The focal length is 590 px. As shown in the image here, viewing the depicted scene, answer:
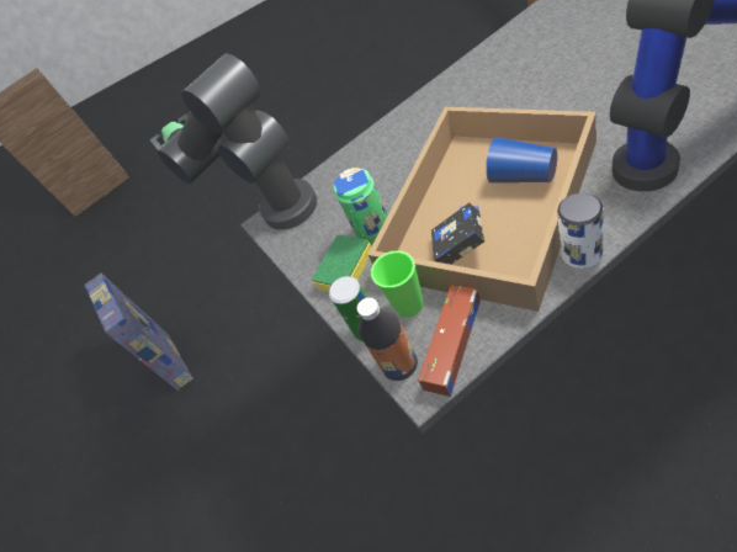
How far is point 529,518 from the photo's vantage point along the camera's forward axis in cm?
159.9

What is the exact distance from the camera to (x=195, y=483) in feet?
6.40

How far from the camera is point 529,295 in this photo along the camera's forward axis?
952 mm

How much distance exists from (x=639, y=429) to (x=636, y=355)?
0.23 meters

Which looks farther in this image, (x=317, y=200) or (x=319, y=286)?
(x=317, y=200)

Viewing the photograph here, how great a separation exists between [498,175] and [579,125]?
0.18 meters

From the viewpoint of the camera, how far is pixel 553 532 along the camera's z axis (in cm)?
156.2

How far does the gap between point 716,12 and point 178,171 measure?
3.361 feet

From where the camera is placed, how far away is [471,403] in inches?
72.04

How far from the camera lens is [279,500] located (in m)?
1.83

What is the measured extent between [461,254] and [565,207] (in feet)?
0.63

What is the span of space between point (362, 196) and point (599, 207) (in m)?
0.40

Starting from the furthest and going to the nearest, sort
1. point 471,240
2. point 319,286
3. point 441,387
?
point 319,286
point 471,240
point 441,387

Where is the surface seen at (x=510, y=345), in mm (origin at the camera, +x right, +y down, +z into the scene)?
(229, 111, 962)

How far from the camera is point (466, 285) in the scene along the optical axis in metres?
1.01

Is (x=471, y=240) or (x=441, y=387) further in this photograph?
(x=471, y=240)

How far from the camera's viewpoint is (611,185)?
3.566 feet

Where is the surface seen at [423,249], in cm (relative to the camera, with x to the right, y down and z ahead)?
(10.4, -5.2, 112.8)

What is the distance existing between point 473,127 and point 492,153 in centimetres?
16.2

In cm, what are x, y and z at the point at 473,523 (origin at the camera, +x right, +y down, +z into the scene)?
(28.5, 67.0, 163.1)

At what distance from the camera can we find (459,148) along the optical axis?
126.0 centimetres

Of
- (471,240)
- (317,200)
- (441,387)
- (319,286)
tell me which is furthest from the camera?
(317,200)
